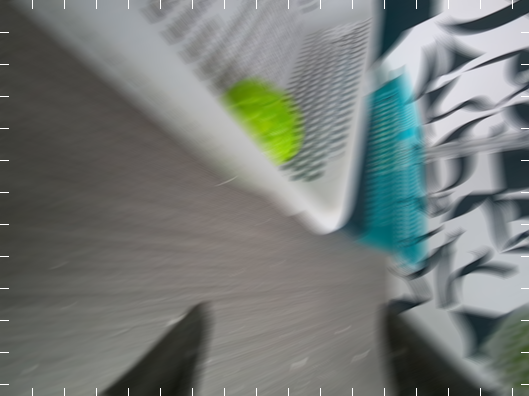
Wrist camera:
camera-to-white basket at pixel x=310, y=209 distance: 13 centimetres
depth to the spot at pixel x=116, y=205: 15 centimetres
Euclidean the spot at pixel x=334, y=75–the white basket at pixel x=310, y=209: 19 centimetres
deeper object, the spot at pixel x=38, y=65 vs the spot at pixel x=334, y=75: The spot at pixel x=334, y=75
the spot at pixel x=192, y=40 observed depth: 19 centimetres
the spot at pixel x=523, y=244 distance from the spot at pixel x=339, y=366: 62 centimetres
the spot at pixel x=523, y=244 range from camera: 53 centimetres
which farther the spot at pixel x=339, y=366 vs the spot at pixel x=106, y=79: The spot at pixel x=339, y=366
